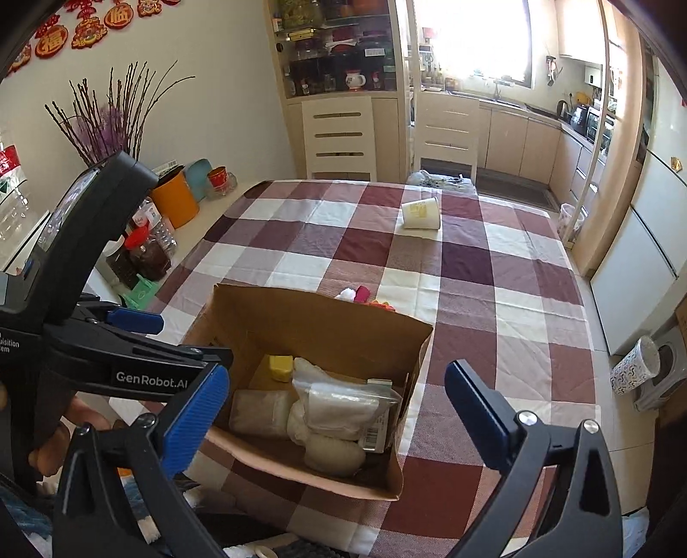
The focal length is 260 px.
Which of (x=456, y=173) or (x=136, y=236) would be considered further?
(x=456, y=173)

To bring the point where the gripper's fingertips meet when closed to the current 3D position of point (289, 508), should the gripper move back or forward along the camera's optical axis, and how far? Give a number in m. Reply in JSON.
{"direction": "forward", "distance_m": 0.089}

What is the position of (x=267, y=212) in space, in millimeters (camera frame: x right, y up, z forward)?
(-170, 178, 612)

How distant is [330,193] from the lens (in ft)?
2.195

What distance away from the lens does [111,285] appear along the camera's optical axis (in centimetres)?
44.5

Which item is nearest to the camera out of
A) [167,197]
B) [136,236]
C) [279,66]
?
[136,236]

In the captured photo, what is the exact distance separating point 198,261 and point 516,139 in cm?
266.5

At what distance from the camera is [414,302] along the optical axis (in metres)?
0.428

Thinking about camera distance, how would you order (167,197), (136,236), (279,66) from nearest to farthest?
(136,236), (167,197), (279,66)

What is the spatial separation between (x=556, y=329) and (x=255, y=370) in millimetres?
536

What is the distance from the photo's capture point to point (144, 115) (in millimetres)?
533

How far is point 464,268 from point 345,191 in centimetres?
37.0

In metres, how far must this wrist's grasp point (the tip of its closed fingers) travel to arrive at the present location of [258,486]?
0.241

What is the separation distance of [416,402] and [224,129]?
45.21 inches

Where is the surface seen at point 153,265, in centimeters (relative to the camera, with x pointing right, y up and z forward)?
(-41.6, 4.7, 49.3)

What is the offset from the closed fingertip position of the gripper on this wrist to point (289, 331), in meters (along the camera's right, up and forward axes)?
(-0.053, -0.012, 0.149)

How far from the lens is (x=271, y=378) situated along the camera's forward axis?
326mm

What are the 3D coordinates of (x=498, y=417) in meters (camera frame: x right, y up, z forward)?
(0.055, -0.045, 0.070)

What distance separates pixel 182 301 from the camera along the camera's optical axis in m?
0.427

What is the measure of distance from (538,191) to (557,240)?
229.6 centimetres

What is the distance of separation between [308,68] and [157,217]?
1.161m

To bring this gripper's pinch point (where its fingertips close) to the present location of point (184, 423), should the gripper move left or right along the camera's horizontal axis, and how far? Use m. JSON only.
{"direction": "left", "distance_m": 0.053}

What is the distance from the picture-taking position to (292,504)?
0.729ft

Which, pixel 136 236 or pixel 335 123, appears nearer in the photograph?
pixel 136 236

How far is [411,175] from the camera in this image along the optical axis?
4.458 ft

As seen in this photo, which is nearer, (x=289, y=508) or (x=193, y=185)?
(x=289, y=508)

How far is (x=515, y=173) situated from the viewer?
200.1 centimetres
